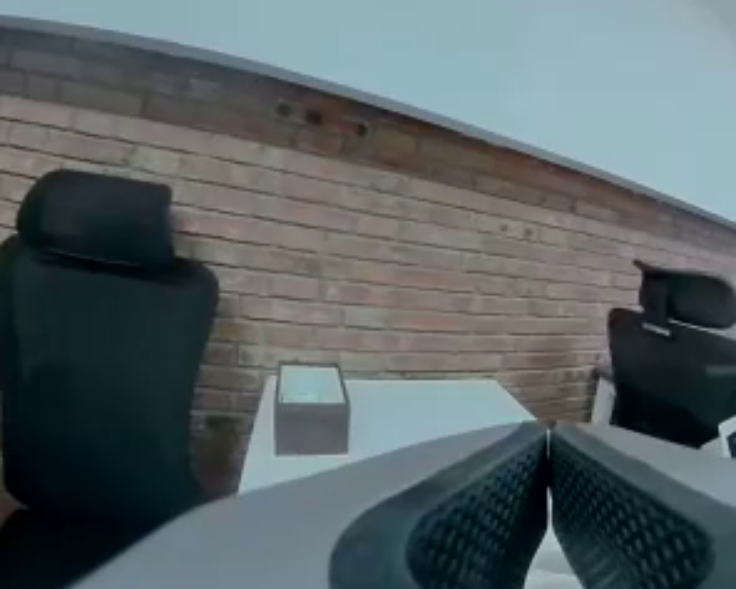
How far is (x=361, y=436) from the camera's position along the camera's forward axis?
2.546 feet

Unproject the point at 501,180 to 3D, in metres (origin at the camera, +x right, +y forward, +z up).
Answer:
(0.368, 1.013, 0.332)

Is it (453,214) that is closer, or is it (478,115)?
(478,115)

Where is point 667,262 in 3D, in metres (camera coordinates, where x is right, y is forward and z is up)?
(1.180, 1.179, 0.098)

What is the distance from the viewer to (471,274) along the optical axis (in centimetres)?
105.9

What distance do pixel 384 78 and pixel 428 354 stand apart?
735 millimetres

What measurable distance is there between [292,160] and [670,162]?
1.216 meters

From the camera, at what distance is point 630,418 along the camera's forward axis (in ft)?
3.237

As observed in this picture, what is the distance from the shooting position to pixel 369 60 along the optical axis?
79.0 cm

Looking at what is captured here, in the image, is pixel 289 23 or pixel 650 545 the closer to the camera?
pixel 650 545

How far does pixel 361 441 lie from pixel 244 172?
0.650 meters

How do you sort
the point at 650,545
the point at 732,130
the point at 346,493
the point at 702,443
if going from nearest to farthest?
the point at 650,545 → the point at 346,493 → the point at 702,443 → the point at 732,130

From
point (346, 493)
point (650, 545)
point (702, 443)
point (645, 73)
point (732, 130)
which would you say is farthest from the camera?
point (732, 130)

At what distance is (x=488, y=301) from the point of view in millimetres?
1084

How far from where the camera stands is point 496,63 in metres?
0.819

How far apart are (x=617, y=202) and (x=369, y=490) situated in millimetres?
1365

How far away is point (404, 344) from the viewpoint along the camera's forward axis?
107.1cm

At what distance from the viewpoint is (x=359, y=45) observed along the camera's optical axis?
779 millimetres

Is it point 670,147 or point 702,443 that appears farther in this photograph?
point 670,147

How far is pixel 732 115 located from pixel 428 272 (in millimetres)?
1493

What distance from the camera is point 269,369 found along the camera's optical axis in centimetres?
103.0

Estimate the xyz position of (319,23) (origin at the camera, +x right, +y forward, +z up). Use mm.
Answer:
(-155, 758, 581)

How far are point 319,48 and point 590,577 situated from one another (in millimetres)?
939
